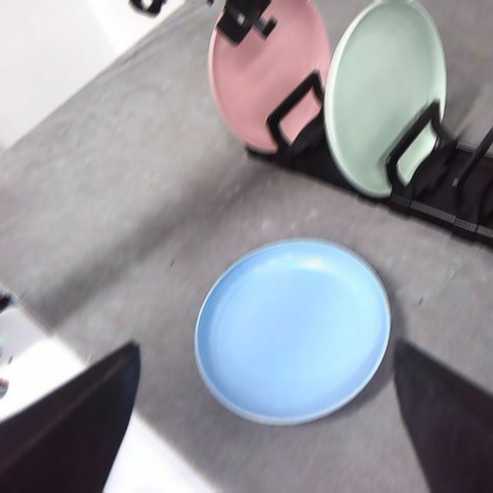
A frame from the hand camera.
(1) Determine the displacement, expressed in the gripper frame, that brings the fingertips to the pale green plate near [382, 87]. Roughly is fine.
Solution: Right by 12cm; up by 5cm; forward by 42cm.
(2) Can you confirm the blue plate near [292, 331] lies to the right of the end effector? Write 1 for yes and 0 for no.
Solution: 1
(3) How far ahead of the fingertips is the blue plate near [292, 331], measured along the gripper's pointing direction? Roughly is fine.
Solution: About 31cm.
